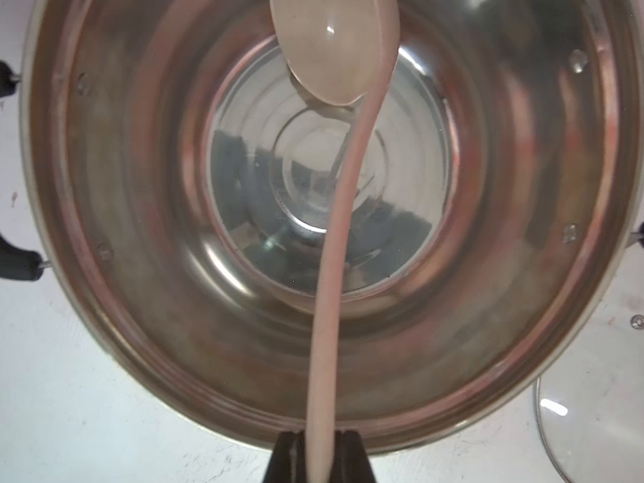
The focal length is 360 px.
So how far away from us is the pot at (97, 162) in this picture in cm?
18.4 centimeters

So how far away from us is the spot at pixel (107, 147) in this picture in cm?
19.1 centimeters

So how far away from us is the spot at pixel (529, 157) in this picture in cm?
18.9 centimeters

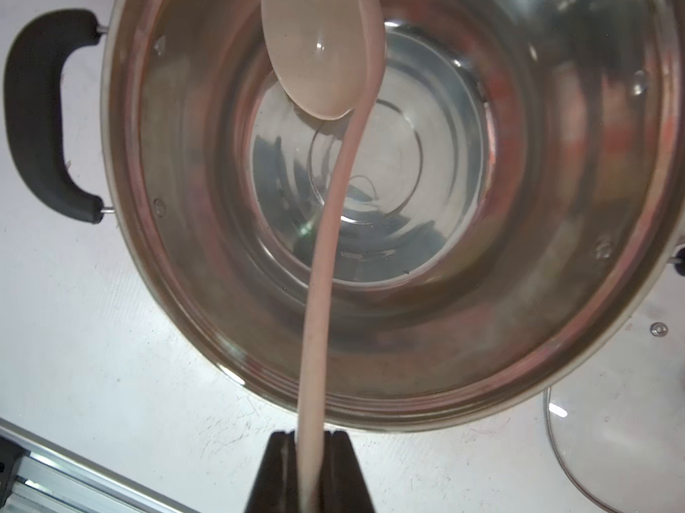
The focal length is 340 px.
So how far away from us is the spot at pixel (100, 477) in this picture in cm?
30.8 centimeters

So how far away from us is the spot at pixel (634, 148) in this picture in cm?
17.1 centimeters

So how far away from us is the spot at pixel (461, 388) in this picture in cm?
17.7 centimeters

